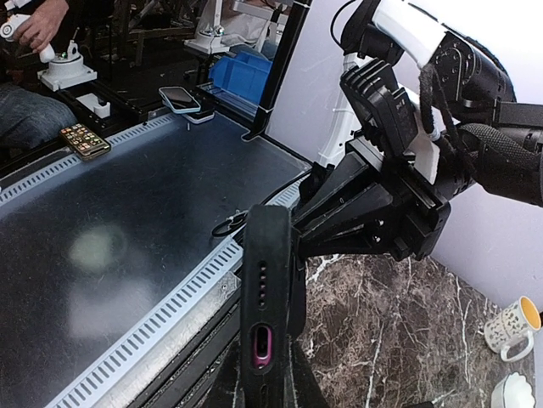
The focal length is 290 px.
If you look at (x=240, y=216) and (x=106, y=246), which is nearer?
(x=106, y=246)

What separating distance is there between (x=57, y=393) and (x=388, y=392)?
0.462 m

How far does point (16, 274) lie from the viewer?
1.023 feet

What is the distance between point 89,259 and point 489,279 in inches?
35.65

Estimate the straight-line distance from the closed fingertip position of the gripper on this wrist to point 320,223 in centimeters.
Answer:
11.2

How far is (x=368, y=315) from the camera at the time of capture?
1.502 ft

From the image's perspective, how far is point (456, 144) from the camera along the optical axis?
0.185 meters

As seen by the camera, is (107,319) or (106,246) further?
(106,246)

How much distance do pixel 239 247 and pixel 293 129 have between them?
38.0 centimetres

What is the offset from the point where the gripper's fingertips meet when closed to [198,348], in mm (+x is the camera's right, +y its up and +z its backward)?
(-87, -136, -252)

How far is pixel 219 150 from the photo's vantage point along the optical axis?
2.193ft

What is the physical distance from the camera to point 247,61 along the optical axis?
0.907 m

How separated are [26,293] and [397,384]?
0.576 m

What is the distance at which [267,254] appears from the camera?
68mm

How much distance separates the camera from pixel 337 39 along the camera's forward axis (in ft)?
1.831

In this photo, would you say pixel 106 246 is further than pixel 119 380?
Yes

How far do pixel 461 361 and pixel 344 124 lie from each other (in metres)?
0.509

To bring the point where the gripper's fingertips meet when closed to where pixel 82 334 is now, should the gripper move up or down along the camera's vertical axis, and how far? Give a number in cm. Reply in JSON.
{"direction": "down", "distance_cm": 11.5}

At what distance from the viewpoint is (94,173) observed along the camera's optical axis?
499 millimetres

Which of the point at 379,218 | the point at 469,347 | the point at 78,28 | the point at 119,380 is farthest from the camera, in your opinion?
the point at 78,28

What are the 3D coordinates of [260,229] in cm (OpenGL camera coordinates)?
(-0.1, -0.6, -7.0)

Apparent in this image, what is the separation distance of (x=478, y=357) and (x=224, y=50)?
1.354m

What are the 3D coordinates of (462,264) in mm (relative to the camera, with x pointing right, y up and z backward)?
(521, -156, -628)

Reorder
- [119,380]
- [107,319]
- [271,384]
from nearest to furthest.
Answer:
1. [271,384]
2. [119,380]
3. [107,319]

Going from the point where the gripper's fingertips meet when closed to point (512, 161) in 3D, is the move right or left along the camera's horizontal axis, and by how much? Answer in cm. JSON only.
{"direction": "right", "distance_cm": 16.6}

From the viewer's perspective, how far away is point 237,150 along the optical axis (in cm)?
68.7

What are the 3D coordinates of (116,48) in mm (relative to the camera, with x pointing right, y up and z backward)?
(-1589, 1693, -2560)
